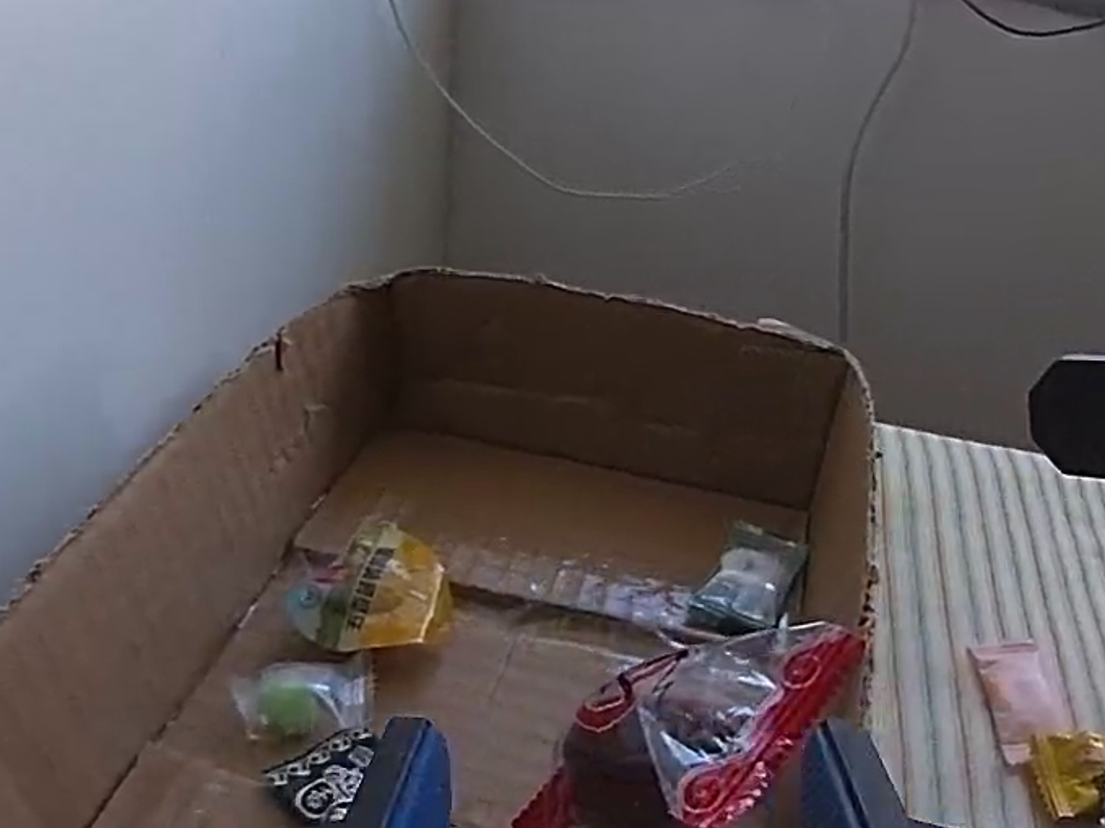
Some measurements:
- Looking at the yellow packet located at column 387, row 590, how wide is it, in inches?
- 1.6in
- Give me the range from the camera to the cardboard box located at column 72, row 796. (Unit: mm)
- 196mm
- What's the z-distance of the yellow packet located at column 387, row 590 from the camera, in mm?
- 259mm
